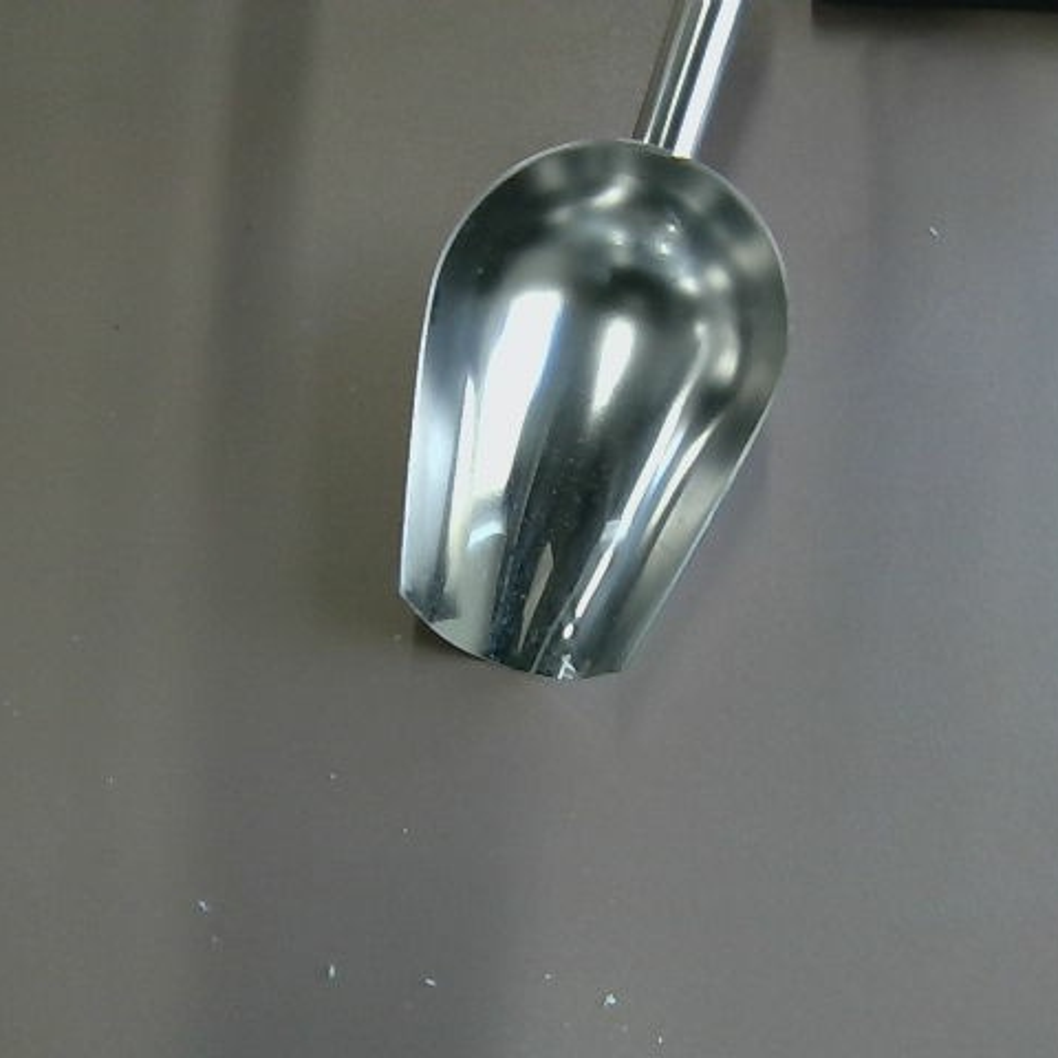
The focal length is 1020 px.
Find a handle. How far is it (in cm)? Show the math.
Pixel: (699, 38)
Opposite edges: (659, 61), (717, 81)
Span in the image = sqrt((717 - 659)^2 + (81 - 61)^2) = 61 px
Actual span: about 1.7 cm
Depth = focal length * actual span / span in the image = 1020 * 1.7 / 61 = 28.4 cm
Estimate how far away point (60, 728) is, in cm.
30.8
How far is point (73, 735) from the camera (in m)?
0.308
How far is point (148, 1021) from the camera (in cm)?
29.8
